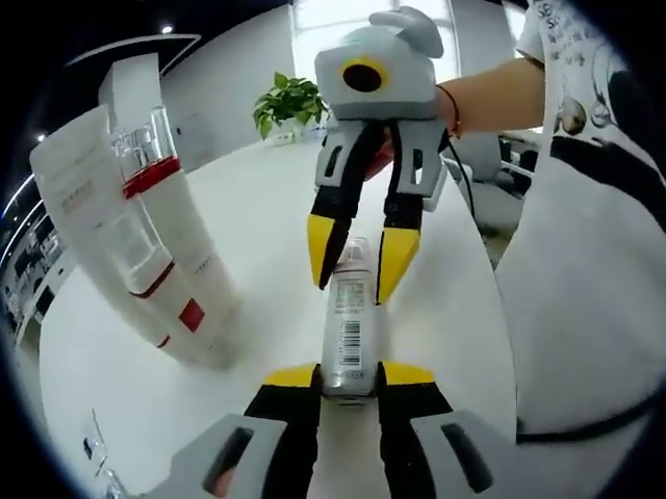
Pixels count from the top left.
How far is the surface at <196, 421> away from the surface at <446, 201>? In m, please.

0.364 m

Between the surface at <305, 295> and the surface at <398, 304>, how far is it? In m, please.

0.072 m

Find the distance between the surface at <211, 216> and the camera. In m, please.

0.323 m

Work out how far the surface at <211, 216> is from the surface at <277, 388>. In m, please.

0.343 m

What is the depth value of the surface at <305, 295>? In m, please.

0.171 m

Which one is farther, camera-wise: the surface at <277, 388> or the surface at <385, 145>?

The surface at <385, 145>

